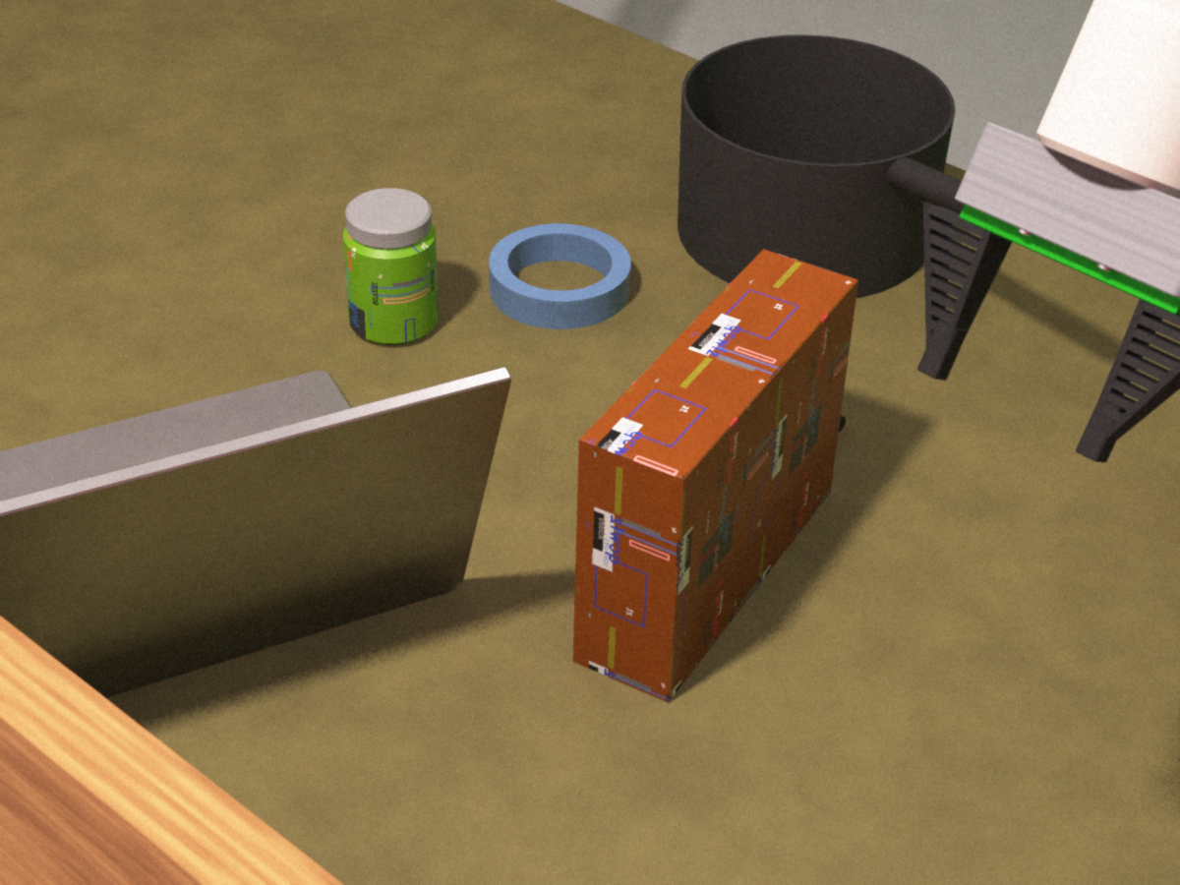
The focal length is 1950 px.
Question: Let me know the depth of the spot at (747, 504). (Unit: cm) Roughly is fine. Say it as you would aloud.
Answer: One hundred ten centimetres.

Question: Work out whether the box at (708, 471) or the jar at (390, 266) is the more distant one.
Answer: The jar.

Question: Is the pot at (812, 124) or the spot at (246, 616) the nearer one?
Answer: The spot at (246, 616).

